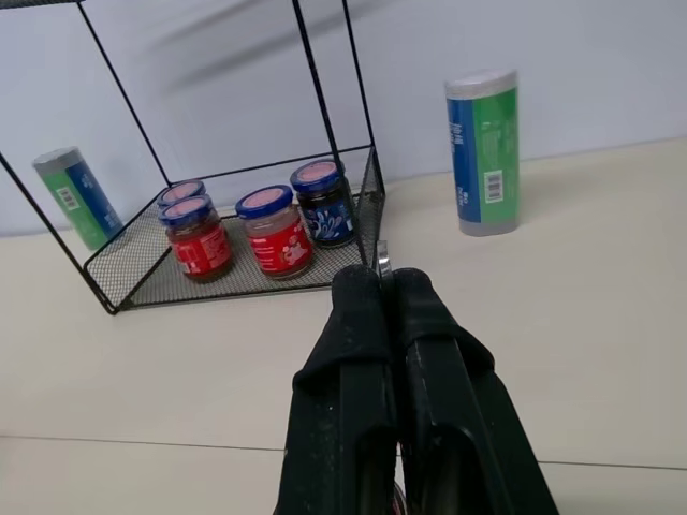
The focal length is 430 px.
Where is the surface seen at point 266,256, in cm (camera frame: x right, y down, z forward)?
(-6.9, 0.0, 41.0)

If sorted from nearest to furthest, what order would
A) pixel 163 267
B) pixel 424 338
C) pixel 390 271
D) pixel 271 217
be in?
pixel 424 338
pixel 390 271
pixel 271 217
pixel 163 267

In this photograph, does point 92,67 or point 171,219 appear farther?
point 92,67

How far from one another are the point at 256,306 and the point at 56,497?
0.20 m

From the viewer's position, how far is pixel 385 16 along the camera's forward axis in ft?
1.50

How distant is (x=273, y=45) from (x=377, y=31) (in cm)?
12.4

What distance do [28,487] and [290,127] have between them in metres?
0.44

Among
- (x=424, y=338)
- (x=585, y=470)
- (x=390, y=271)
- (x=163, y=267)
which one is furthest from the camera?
(x=163, y=267)

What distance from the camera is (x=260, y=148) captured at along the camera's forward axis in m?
0.57

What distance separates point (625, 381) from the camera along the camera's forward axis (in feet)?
0.84

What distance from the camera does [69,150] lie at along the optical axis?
53.9 cm

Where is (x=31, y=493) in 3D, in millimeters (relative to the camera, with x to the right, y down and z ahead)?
(-214, 165, 290)

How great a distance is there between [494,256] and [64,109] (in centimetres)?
61.2

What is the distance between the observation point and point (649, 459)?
217mm

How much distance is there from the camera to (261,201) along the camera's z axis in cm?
40.4

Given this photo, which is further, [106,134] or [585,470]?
[106,134]

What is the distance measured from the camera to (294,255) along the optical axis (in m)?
0.41

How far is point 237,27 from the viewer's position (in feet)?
1.62

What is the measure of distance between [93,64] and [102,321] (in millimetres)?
346

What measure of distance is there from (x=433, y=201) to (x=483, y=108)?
0.15m

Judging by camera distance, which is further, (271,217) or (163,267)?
(163,267)

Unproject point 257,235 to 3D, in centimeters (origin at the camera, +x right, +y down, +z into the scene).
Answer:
(-7.7, -2.0, 40.1)

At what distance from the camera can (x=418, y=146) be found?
52.6cm
